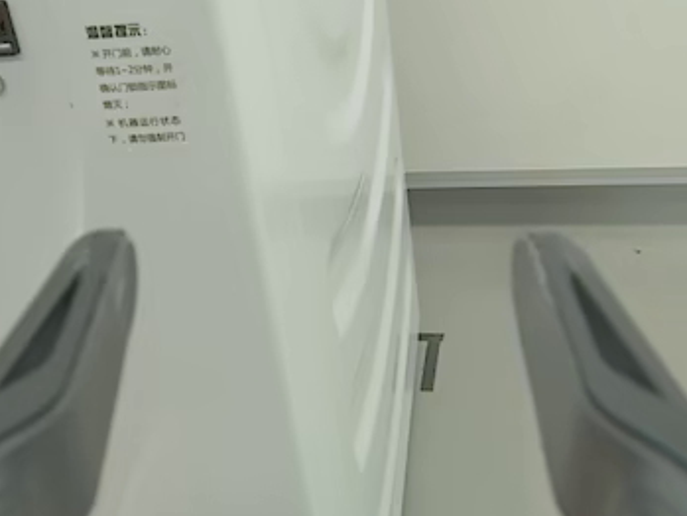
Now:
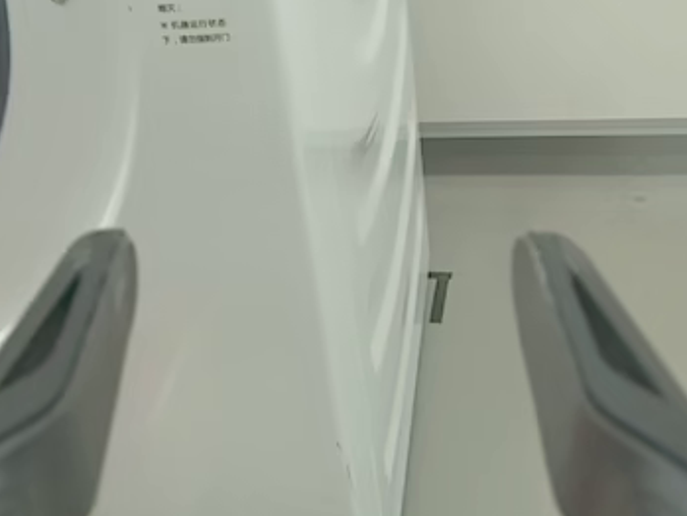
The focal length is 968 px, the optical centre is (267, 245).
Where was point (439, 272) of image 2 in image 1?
[430, 333]
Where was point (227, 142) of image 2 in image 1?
[186, 249]
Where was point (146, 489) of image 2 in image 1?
out of view
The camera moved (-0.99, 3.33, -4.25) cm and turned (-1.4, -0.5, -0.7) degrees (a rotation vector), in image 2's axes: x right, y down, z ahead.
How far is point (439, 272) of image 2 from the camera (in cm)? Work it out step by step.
In image 1: (430, 333)
Lens distortion: small
Without the rotation = (430, 333) rotated by (1.4, 0.5, 0.7) degrees = (437, 311)
Parallax in y = 311 - 272 = 39 px
Pixels from centre = 311 - 245 = 66 px
Depth = (focal length × move down - pixels from centre × move ahead) / parallax = (968 × 3.33 - 66 × (-4.25)) / 39 = (3223.44 - (-280.5)) / 39 = 3503.94 / 39 = 89.8 cm
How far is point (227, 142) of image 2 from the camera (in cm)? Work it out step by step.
In image 1: (186, 249)
Lens distortion: small
Without the rotation = (186, 249) rotated by (1.4, 0.5, 0.7) degrees = (195, 224)
Parallax in y = 224 - 142 = 82 px
Pixels from centre = 224 - 245 = -21 px
Depth = (focal length × move down - pixels from centre × move ahead) / parallax = (968 × 3.33 - (-21) × (-4.25)) / 82 = (3223.44 - 89.25) / 82 = 3134.19 / 82 = 38.2 cm
